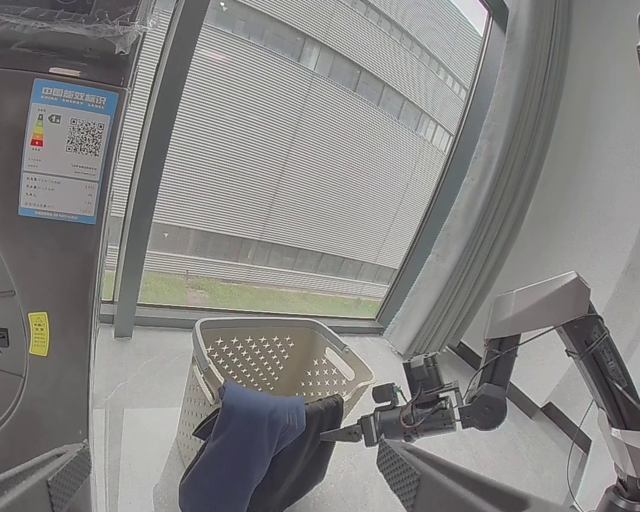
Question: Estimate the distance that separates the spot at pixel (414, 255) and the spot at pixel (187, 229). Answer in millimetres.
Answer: 1246

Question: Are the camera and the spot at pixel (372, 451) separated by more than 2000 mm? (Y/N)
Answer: N.

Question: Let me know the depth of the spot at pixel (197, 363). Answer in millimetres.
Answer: 519

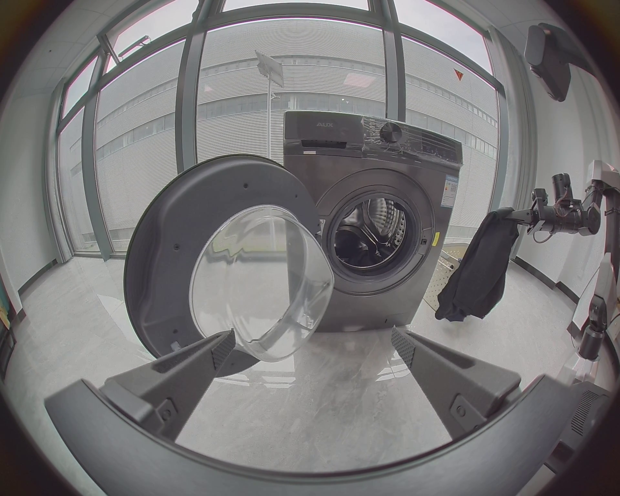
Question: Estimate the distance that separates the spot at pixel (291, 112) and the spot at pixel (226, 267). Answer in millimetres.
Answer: 417

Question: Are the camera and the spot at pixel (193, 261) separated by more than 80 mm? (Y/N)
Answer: Y.

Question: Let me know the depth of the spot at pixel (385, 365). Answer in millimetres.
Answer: 561

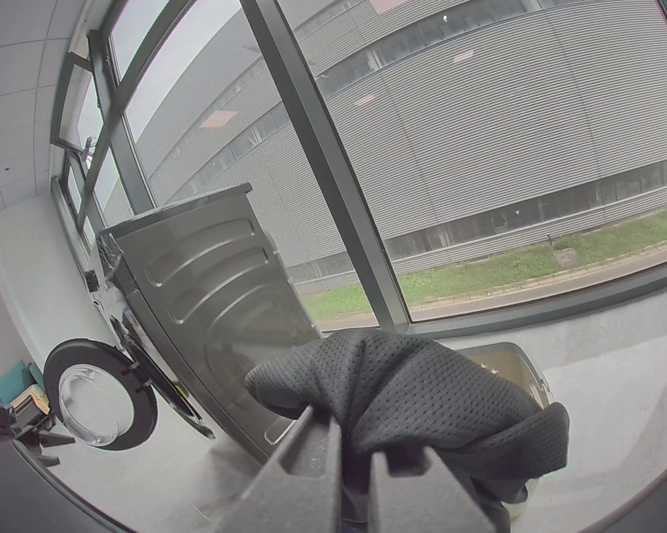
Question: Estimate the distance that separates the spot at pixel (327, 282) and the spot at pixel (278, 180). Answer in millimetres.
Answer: 506

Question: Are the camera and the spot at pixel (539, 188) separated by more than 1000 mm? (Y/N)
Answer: N.

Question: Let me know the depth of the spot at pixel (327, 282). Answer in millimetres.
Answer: 1145

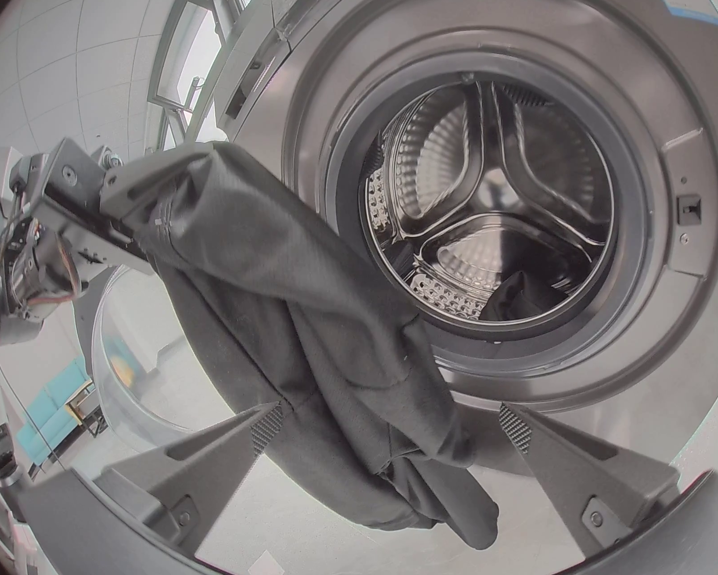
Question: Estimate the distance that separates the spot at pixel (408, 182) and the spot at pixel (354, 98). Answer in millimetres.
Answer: 345

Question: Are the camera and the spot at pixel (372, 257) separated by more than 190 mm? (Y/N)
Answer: Y.

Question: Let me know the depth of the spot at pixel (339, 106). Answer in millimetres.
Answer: 195

